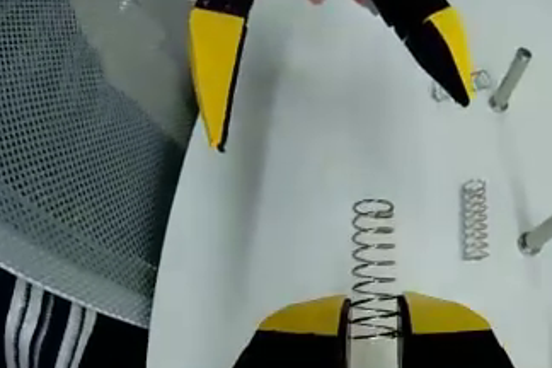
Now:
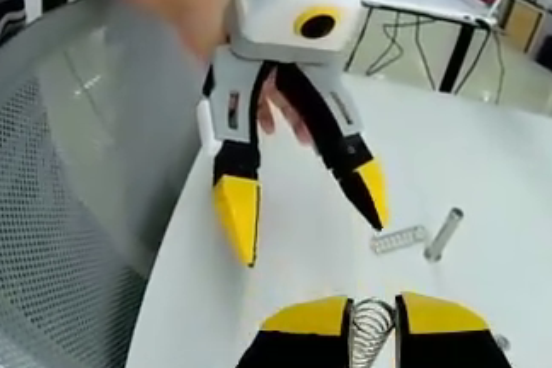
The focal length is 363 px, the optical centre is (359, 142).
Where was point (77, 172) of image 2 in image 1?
[106, 56]
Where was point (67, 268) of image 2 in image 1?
[101, 156]
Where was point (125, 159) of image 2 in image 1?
[159, 33]
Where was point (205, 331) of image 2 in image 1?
[251, 199]
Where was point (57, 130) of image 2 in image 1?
[78, 18]
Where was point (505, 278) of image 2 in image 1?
out of view
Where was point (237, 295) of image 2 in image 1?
[286, 156]
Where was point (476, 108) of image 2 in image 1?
out of view
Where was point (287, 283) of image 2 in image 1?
[341, 138]
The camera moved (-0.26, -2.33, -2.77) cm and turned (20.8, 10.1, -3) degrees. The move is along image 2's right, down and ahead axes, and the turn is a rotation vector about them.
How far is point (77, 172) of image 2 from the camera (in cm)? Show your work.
Same point in image 1: (106, 56)
Lens distortion: too large to triangulate
Depth ≈ 21.4 cm
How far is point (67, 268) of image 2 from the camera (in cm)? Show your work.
Same point in image 1: (101, 156)
Lens distortion: too large to triangulate
Depth ≈ 17.3 cm
